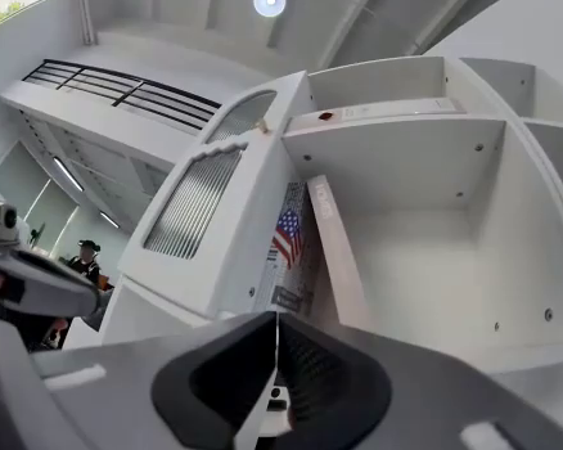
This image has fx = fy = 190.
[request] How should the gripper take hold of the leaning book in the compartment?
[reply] Grip it firmly across its spine.
[request] Give me the direct distance from the pink book located at (334, 250) to the spot at (429, 307). In inches, please. Return JSON.
[reply] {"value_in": 10}
[request] Give an estimate of the distance between the spot at (259, 99) and the flag book located at (285, 241). In inches, please. Return JSON.
[reply] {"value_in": 17}
[request] How much extra depth does the spot at (131, 73) have over the spot at (157, 207) in inches? Return JSON.
[reply] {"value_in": 75}
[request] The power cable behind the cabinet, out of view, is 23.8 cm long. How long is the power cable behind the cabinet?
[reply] 23.8 cm
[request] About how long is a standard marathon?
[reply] A standard marathon is about 42.2 kilometres long.
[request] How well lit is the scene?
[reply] Brightly and fairly evenly lit.
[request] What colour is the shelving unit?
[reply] The shelving unit is white.
